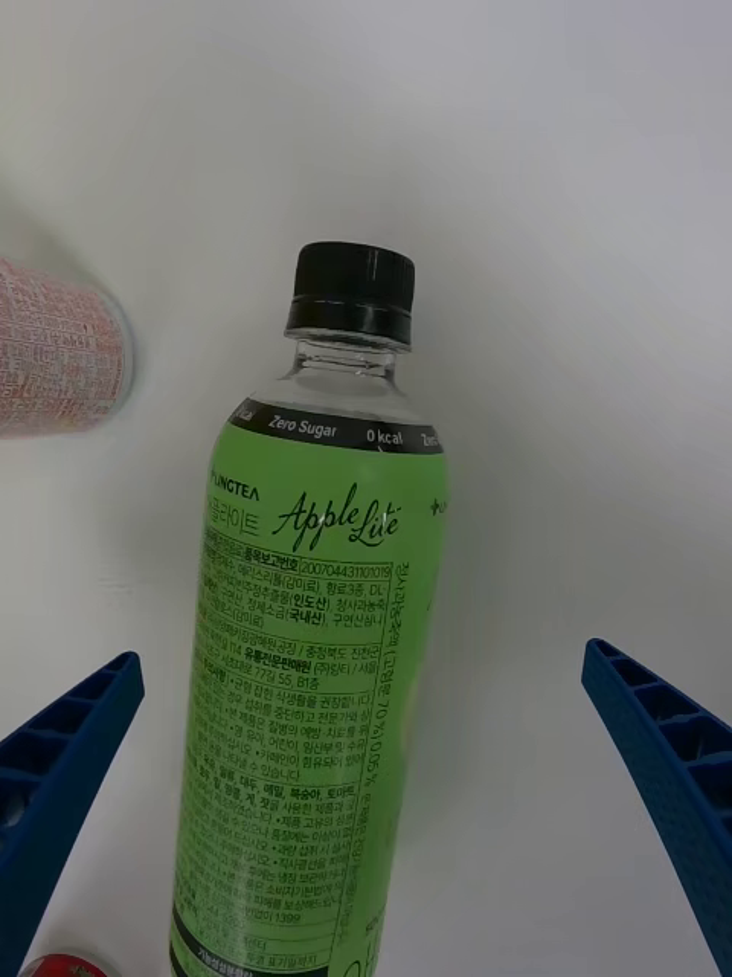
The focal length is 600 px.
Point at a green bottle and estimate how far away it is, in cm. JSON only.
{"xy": [324, 527], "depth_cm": 13.0}
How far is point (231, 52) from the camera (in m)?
0.182
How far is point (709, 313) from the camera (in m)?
0.166
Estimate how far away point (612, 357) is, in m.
0.172
